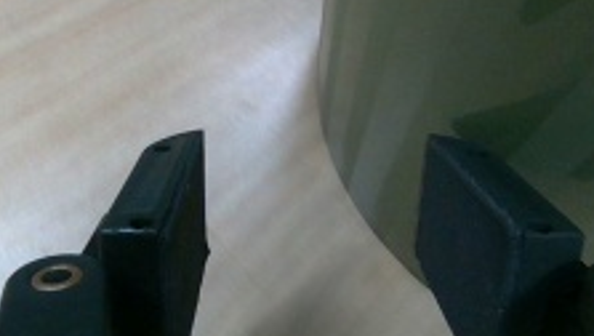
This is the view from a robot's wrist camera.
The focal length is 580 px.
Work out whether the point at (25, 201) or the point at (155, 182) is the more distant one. the point at (25, 201)
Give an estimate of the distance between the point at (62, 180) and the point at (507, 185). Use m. 0.117 metres
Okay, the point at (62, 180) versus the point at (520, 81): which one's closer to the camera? the point at (520, 81)
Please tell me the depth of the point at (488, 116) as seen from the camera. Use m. 0.093 metres
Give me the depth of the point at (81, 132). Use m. 0.161 metres
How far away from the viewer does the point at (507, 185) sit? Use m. 0.084 metres
